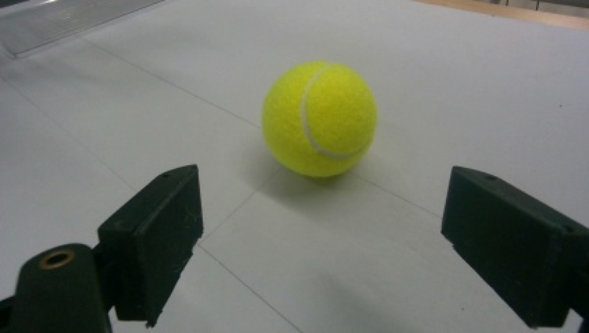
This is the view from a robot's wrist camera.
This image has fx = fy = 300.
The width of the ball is 6.2 centimeters.
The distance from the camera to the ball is 14.8 centimeters.
